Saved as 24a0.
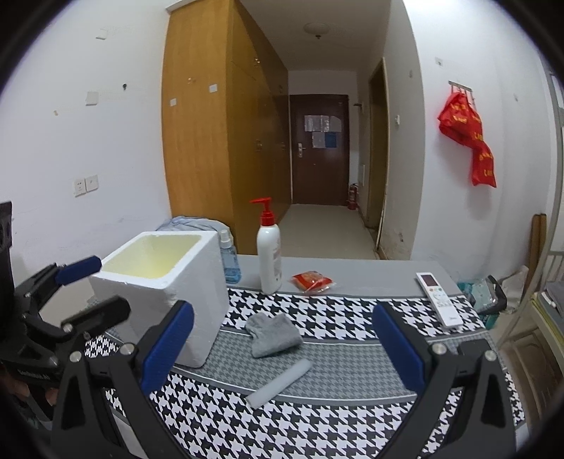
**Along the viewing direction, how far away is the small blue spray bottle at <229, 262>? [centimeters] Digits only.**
48.1

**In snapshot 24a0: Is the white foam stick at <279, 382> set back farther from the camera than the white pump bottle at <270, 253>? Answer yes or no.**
no

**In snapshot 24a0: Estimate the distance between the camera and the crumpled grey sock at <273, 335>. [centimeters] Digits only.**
32.3

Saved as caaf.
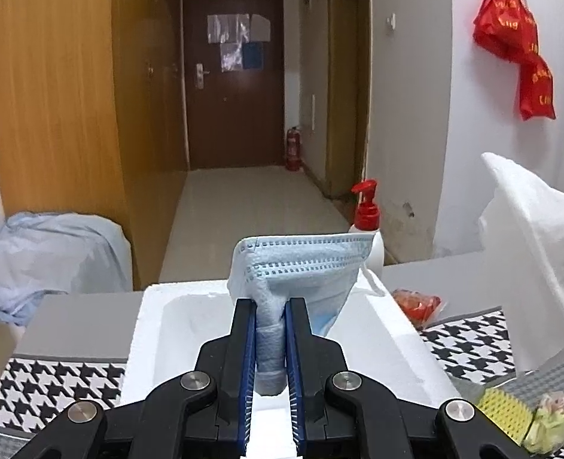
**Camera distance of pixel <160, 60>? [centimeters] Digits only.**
212.2

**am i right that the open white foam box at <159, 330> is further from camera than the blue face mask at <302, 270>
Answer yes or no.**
yes

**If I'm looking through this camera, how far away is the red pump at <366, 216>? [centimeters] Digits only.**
39.0

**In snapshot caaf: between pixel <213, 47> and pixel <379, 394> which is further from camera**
pixel <213, 47>

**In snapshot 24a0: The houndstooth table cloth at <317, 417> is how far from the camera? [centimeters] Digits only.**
20.3

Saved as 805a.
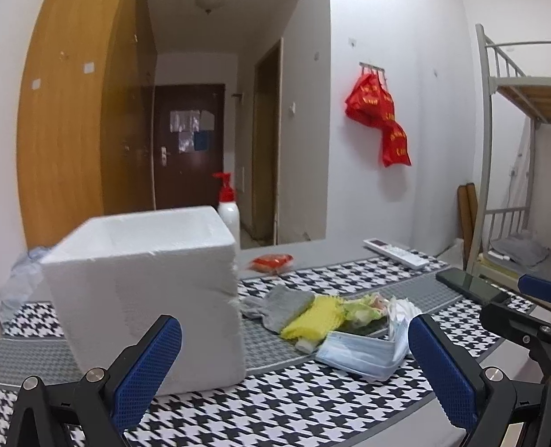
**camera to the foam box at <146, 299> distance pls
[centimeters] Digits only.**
19.9

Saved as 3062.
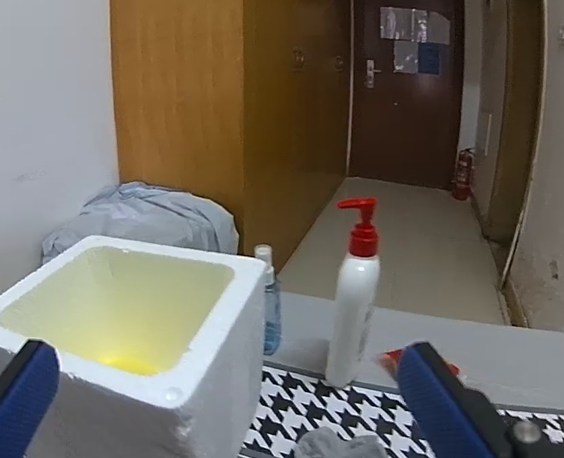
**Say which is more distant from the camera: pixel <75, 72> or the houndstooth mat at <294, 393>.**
pixel <75, 72>

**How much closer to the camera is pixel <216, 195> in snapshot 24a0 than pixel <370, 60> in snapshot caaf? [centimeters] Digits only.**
44.3

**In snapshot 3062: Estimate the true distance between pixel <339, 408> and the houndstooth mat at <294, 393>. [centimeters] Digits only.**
5.0

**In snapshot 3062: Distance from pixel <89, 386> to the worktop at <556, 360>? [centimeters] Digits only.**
53.7

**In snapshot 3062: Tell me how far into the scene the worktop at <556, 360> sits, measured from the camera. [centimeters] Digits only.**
43.7

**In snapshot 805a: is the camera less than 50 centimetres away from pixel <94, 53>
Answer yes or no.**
no

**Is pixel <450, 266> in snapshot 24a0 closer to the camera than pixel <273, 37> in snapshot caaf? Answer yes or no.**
yes

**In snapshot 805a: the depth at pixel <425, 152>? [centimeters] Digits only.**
174.7

